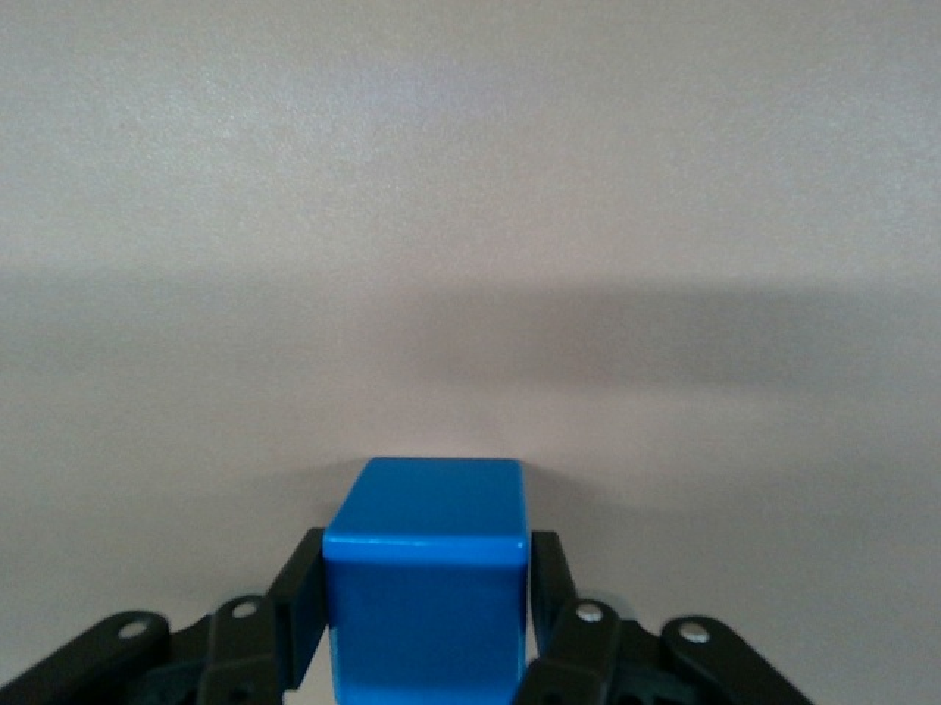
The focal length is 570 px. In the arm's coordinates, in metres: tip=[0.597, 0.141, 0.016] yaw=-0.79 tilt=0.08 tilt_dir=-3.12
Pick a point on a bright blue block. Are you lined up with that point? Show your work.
Bright blue block: pixel (427, 580)
Going straight down, the gripper lands at: (436, 561)
Offset right in the picture ≈ 0.001 m
Offset up in the picture ≈ 0.011 m, after correcting for the viewing angle (in raw pixels, the point is below the landing spot)
Picture right, in the arm's axes = (cos(yaw), sin(yaw)) = (cos(-0.79), sin(-0.79)) = (0.704, -0.710)
Picture up, in the arm's axes = (-sin(yaw), cos(yaw)) = (0.710, 0.704)
Move = offset right · picture right + offset up · picture up = 0.001 · (0.704, -0.710) + 0.011 · (0.710, 0.704) = (0.009, 0.007) m
New position = tip + move = (0.597, 0.141) + (0.009, 0.007) = (0.606, 0.148) m
Distance to move = √(0.009² + 0.007²) = 0.011 m
Lined up (within 0.02 m)? 0.011 < 0.02, so yes
